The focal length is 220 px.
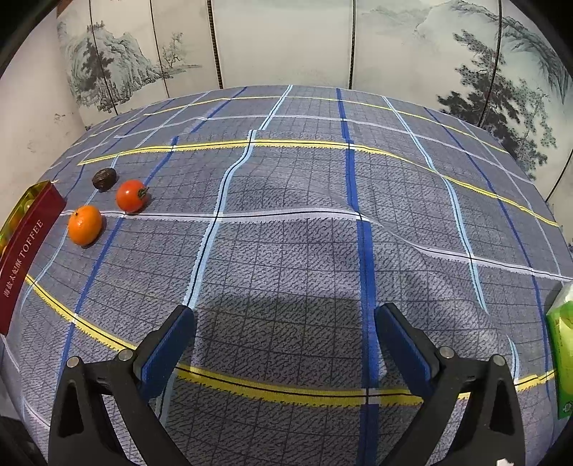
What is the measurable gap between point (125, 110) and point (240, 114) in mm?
1354

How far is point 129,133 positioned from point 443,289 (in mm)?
523

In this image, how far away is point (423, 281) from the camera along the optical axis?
104 mm

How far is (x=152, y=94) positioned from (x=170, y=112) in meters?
0.94

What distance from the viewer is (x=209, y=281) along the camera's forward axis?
12.9cm

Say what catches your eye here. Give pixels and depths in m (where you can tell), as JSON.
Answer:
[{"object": "green packet", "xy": [562, 351]}, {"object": "plaid cloth", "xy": [287, 251], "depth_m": 0.138}]

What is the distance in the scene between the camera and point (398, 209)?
0.16 meters

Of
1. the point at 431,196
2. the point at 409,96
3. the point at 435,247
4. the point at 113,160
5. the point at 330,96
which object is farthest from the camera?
the point at 409,96

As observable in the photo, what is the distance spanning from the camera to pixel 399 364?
7.3 centimetres

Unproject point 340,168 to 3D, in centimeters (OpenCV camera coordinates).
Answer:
(5.1, -6.9, 19.3)

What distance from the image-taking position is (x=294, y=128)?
0.25 metres

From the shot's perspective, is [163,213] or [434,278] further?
[163,213]

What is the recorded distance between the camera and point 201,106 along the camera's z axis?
352mm

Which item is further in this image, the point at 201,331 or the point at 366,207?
the point at 366,207

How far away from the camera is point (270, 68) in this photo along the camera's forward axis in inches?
24.17

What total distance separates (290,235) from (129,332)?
12.6 cm

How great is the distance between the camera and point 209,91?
0.43 m

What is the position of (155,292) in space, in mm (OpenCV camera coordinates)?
(-85, 32, 124)
